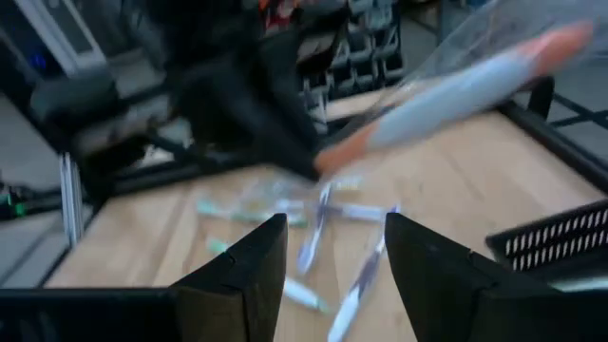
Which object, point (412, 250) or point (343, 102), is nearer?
point (412, 250)

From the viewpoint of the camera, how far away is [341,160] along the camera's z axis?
0.145 meters

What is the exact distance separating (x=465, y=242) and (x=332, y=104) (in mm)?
425

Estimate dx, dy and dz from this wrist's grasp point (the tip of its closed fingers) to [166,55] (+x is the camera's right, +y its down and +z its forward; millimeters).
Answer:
(-81, -78, 46)

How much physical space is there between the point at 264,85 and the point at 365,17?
197.4cm

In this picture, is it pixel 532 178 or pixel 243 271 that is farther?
pixel 532 178

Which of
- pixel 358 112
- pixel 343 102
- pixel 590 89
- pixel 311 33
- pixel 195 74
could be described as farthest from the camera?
pixel 590 89

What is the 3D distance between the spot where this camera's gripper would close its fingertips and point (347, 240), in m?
0.267

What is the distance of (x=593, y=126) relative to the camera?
65.31 inches

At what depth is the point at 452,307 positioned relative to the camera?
0.066m

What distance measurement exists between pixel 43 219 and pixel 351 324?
63.0cm

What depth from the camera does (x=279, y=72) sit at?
16.5 centimetres

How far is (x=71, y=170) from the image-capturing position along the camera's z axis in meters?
0.522

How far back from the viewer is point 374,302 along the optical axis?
297mm

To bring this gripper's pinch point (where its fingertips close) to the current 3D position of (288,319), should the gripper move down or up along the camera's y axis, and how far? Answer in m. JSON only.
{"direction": "down", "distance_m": 0.128}

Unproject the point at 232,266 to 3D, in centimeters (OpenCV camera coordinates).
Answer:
(-1.6, 2.0, 6.6)

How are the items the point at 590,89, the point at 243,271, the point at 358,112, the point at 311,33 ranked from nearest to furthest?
the point at 243,271 → the point at 311,33 → the point at 358,112 → the point at 590,89

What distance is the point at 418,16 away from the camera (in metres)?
3.913

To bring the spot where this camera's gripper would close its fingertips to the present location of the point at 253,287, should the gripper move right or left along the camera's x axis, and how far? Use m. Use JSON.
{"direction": "left", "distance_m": 0.021}

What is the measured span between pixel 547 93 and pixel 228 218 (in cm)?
54.0

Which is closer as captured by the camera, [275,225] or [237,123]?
[275,225]

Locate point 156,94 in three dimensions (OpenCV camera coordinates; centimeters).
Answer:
(-7.7, -4.1, 15.8)

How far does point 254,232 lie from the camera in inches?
3.44

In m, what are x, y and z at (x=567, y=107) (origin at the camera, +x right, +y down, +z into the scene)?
(1.597, -0.396, 1.851)

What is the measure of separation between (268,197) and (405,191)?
20.0 centimetres

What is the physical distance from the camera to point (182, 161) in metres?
0.592

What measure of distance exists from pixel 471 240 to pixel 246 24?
303mm
